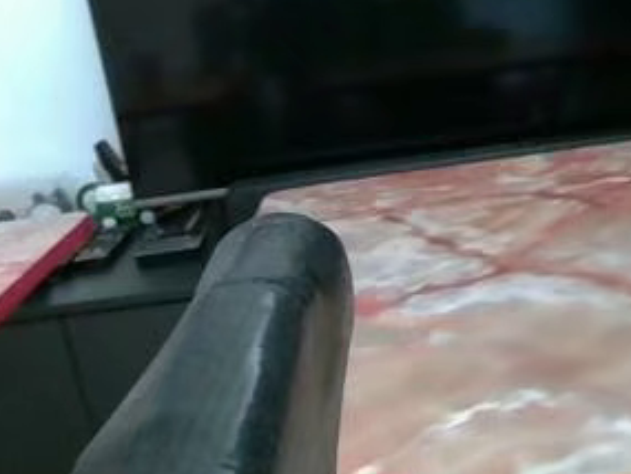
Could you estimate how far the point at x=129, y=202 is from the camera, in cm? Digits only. 150.3
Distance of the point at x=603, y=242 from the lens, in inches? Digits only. 25.5
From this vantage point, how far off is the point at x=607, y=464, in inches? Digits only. 15.1
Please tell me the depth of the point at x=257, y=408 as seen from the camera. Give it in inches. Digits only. 2.5
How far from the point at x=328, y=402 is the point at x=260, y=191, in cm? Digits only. 122.0
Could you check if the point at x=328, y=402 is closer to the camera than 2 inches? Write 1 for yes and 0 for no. 0
